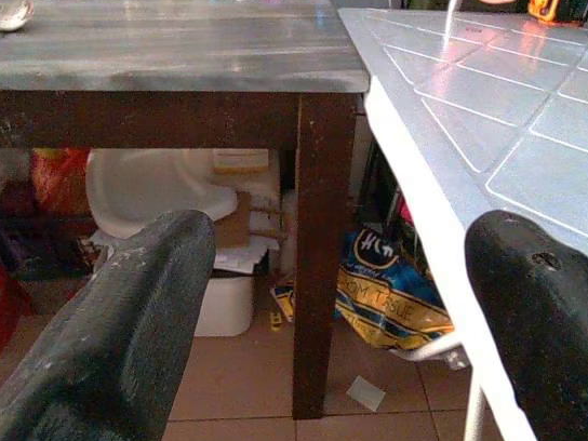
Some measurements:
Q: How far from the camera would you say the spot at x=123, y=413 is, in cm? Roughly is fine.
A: 6 centimeters.
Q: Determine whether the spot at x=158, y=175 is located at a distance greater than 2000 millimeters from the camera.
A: no
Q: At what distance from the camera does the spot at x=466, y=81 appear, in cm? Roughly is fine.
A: That's 41 centimeters.
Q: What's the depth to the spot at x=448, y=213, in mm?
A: 235 millimeters, roughly.
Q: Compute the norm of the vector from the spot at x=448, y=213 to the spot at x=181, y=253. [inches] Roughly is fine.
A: About 7 inches apart.
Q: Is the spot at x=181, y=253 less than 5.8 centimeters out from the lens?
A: no
